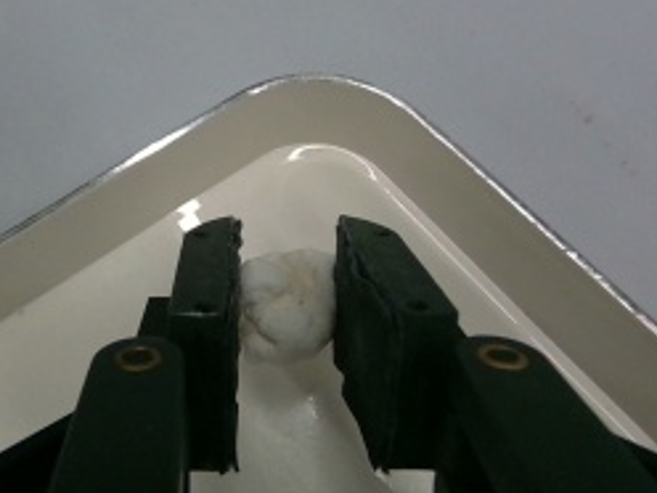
### distance from camera to pixel (202,436) in m?
About 0.071 m.

### distance from camera to the white marshmallow at (284,303) in m?
About 0.093 m.

### distance from camera to pixel (136,59) in m?
About 0.162 m.

